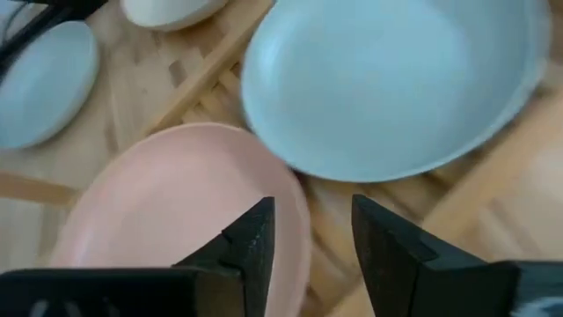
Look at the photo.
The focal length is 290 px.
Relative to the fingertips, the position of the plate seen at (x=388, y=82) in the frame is higher.
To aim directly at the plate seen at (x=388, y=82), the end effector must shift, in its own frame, up.
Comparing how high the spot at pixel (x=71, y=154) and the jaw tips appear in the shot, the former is higher.
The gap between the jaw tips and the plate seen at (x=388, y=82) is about 13 centimeters.
